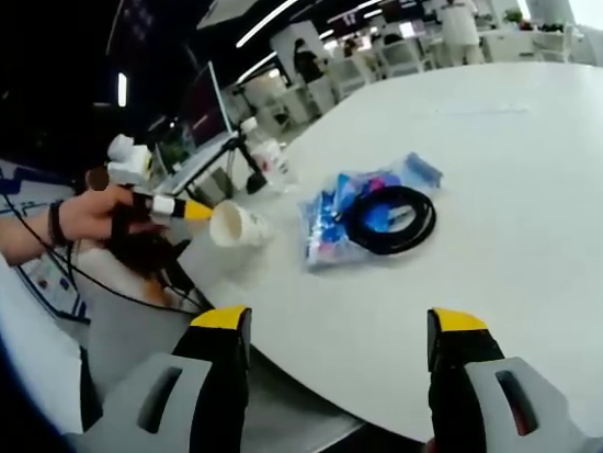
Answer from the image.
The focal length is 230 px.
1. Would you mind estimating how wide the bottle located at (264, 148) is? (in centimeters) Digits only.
5.9
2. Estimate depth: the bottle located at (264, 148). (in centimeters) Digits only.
44.2
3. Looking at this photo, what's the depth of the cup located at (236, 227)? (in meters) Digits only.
0.319
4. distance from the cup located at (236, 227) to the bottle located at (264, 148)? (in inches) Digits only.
7.5
